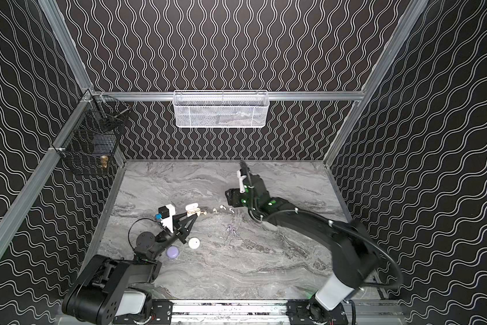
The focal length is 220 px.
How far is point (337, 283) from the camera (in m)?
0.542
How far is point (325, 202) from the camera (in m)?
1.065
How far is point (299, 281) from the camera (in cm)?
83.1
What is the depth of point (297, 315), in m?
0.752
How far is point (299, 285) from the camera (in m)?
0.827
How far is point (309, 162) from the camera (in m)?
1.228
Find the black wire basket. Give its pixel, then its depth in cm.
(90, 141), 94.8 cm
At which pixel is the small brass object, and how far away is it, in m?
(104, 159), 0.828 m
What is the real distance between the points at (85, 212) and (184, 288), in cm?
52.9
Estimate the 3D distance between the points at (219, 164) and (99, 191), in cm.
63.0
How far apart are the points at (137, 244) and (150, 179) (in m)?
0.558
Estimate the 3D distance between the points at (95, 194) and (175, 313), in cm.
64.0
